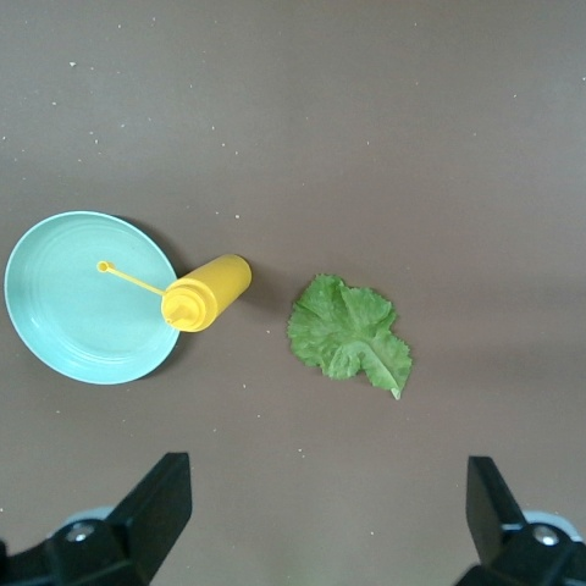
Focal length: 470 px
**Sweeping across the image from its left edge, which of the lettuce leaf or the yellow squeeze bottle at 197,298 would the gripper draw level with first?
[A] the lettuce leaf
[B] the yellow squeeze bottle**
B

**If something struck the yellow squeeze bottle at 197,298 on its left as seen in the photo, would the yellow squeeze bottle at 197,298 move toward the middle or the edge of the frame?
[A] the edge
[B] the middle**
B

